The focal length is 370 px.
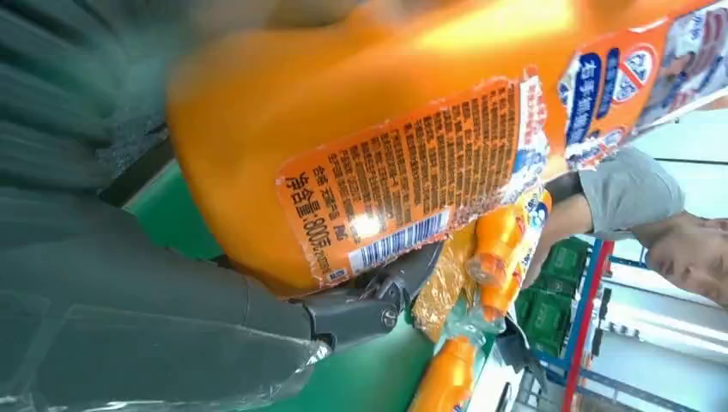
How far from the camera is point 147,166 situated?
206 mm

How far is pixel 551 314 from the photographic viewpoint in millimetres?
2478

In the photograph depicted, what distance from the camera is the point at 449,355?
1.728 feet

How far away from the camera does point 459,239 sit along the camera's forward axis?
1.855 ft

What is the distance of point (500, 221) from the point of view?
56.6 centimetres

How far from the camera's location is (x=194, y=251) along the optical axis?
228 mm

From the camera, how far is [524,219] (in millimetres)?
591

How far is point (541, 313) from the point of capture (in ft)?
8.224

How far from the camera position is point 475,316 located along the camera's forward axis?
643 millimetres
